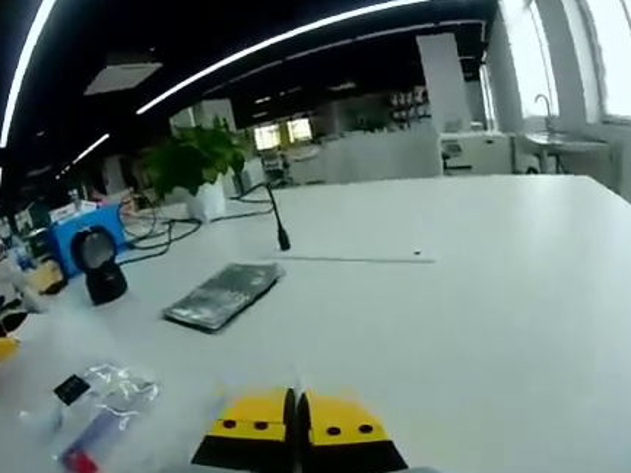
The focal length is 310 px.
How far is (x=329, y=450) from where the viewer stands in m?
0.067

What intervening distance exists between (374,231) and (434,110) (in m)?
4.790

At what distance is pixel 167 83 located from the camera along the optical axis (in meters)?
4.181

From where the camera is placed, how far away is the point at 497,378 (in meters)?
0.181

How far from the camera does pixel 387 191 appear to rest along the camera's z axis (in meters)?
0.825

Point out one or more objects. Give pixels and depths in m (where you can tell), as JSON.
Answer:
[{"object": "green plant", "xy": [199, 159], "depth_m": 0.869}, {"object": "black scanner", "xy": [101, 273], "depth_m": 0.451}, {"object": "flat shiny packet", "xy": [221, 295], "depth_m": 0.396}, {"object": "blue box", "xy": [110, 221]}]

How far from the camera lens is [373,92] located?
5.061 metres

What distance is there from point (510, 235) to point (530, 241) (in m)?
0.041

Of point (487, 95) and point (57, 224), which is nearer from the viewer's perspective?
point (57, 224)

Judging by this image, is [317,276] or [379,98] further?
[379,98]

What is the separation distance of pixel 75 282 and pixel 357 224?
70.8 cm

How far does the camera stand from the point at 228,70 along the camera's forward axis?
4.590 metres

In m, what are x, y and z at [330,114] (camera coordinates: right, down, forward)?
(0.281, -2.201, 5.292)

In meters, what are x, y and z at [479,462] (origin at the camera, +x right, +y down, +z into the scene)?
(0.096, 0.129, 0.124)

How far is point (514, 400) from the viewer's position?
0.514 feet

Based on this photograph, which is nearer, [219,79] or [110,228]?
[110,228]

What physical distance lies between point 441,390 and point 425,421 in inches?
1.20

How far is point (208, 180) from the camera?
2.850 feet
